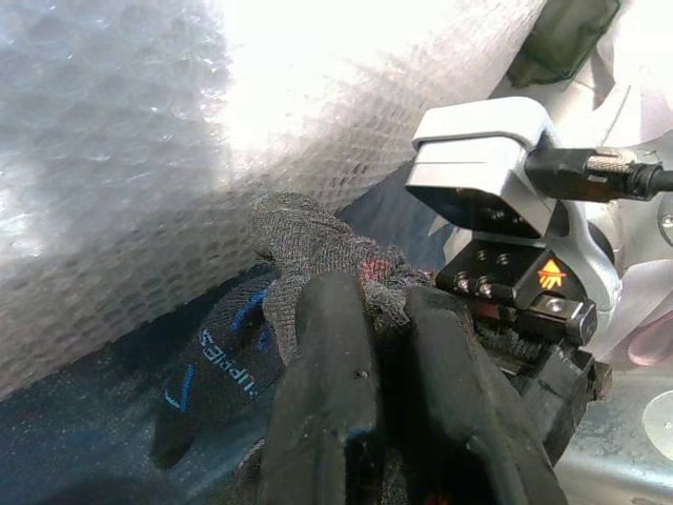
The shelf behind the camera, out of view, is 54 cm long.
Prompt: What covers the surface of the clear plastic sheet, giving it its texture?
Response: Bubbles

Prompt: Camera distance of the spot at pixel (460, 344) in millimeters? Tell me briefly.
Response: Close to 68 mm.

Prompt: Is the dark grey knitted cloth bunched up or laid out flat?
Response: The dark grey knitted cloth is bunched up.

Prompt: What's the 3D distance the spot at pixel (460, 344) to the dark grey sock-like cloth seen at (306, 237) in millimeters? Tell me briefly.
Response: Around 62 mm.

Prompt: What's the camera's distance to the spot at pixel (89, 320) in millimeters? Answer in a sentence.
Response: The spot at pixel (89, 320) sits about 158 mm away.

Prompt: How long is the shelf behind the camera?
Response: The shelf behind the camera is 54 cm long.

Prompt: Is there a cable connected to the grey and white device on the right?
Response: Yes, a black cable.

Prompt: Let me know the depth of the dark grey sock-like cloth seen at (306, 237). Measure in millimeters. Tell me briefly.
Response: 119 mm.

